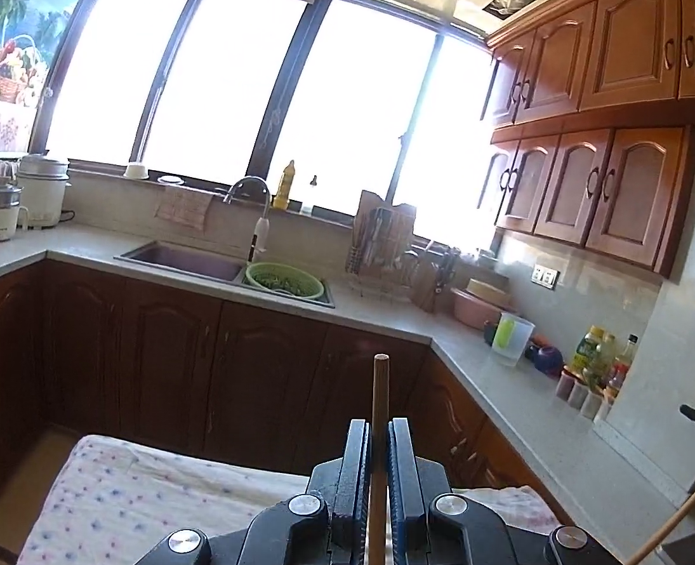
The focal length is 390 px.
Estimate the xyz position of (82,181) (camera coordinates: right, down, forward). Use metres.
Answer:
(-1.301, -0.533, 1.563)

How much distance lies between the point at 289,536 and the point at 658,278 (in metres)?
1.174

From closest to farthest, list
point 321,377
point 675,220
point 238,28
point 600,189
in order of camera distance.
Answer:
point 675,220 < point 600,189 < point 321,377 < point 238,28

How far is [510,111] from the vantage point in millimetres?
1460

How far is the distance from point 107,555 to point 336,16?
2238 millimetres

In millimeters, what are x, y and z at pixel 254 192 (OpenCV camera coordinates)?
(-424, -418, 1732)

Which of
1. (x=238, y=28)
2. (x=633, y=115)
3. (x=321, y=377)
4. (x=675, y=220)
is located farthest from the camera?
(x=238, y=28)

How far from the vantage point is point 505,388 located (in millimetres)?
1012

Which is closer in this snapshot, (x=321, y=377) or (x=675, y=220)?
(x=675, y=220)

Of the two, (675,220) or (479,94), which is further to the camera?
(479,94)

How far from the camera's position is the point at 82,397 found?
3.957 ft

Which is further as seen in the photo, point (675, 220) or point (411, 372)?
point (411, 372)

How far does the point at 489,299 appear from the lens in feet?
5.568

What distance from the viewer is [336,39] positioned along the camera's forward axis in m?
1.764

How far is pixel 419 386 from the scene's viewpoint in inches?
51.70

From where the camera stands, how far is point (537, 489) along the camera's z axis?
630 mm

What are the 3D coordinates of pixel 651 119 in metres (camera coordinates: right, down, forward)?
(0.825, -0.492, 0.780)

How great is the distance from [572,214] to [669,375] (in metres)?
0.633

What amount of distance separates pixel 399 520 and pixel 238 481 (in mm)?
495

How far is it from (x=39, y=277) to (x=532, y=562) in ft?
4.937

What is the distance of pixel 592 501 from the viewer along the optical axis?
53.0 cm

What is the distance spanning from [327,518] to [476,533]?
0.033 meters

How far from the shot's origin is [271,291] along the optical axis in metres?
1.321
